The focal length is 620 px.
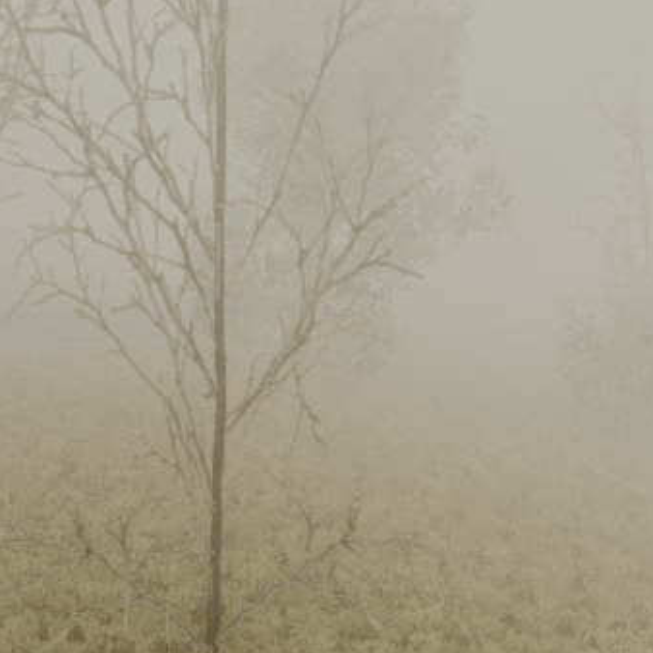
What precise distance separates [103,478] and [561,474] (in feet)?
39.6

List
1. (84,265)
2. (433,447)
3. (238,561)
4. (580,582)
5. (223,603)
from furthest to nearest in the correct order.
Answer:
(84,265) → (433,447) → (580,582) → (238,561) → (223,603)

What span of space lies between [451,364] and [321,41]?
13764 millimetres

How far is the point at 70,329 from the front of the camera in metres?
25.1

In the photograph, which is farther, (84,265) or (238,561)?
(84,265)

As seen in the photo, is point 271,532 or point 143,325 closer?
point 271,532

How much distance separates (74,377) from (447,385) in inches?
527

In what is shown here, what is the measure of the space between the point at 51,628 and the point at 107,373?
39.3 ft

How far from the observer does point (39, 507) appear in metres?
11.4

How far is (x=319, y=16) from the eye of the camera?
19990 mm

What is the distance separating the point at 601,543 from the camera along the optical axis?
14.0m

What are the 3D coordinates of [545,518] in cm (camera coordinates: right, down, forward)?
(486, 440, 1453)

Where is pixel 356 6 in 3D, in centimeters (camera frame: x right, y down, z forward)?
(26, -329, 674)

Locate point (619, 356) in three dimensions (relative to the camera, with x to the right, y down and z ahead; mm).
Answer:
(8806, 1012, 20353)

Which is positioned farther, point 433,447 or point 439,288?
point 439,288

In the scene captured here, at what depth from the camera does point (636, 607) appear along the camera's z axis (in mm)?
11893

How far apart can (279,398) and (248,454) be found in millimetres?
3748

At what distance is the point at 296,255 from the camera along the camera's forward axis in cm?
1871

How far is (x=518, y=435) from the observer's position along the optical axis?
19.6 metres

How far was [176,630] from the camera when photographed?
28.8 feet

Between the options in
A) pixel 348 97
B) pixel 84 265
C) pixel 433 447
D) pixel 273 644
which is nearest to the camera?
pixel 273 644

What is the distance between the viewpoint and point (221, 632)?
861cm

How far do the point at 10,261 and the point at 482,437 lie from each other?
3381 centimetres
